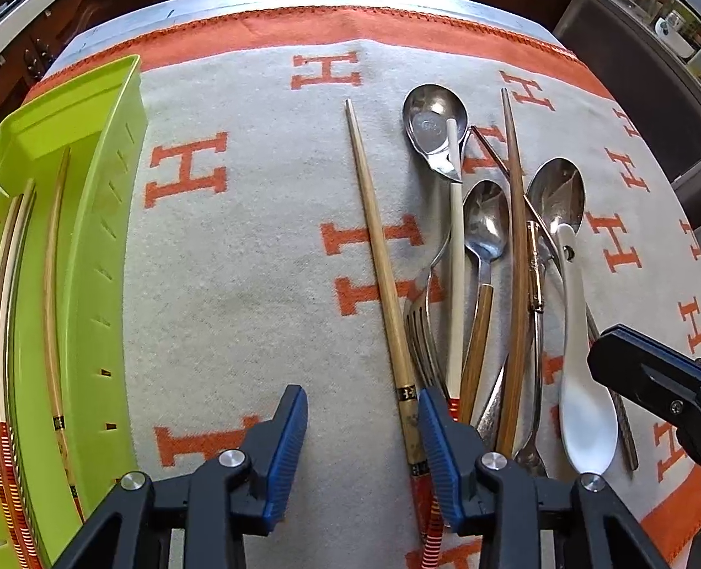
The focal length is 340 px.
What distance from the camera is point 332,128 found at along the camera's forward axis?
18.0 centimetres

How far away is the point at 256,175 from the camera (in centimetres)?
16.2

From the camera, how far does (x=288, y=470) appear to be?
82mm

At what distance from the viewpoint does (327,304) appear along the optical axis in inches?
5.58

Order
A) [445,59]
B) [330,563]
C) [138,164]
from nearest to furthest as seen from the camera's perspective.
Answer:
[330,563]
[138,164]
[445,59]

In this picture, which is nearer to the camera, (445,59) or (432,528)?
(432,528)

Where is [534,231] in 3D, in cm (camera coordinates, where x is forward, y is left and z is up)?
(15.5, -9.3, 2.9)

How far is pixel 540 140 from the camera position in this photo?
8.16 inches

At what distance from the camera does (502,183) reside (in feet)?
0.595

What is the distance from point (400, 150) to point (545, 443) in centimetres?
17.0

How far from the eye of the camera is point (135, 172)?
155 mm

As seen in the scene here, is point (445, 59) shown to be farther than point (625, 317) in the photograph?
Yes

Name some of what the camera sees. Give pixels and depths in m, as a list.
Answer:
- blanket (261, 279): 0.142 m
- green tray (100, 246): 0.110 m

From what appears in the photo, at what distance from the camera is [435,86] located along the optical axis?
18.6 cm

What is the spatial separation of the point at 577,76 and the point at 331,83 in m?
0.317

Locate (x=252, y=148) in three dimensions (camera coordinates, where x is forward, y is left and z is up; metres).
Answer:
(0.168, 0.052, 0.074)

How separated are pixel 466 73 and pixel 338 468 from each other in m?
0.285

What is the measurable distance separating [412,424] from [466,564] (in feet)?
0.241
